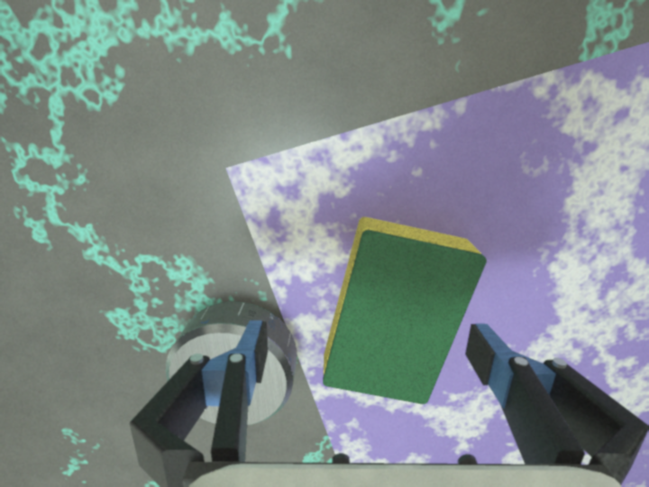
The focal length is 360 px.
Check which of the can at (223, 335) and the spot at (287, 10) is farther from the camera. The can at (223, 335)
From where this photo was taken, how far away is the spot at (553, 32) (cm)? Approx. 19.0 cm
Which sits closer to the camera, the sponge at (399, 309) or the spot at (13, 316), in this frame? The sponge at (399, 309)
How far apart, point to point, are the spot at (83, 366) and the can at (223, 335) (cm)? Approx. 14.2 cm
Which of these two is further from the camera: the spot at (83, 366), the spot at (538, 48)? The spot at (83, 366)
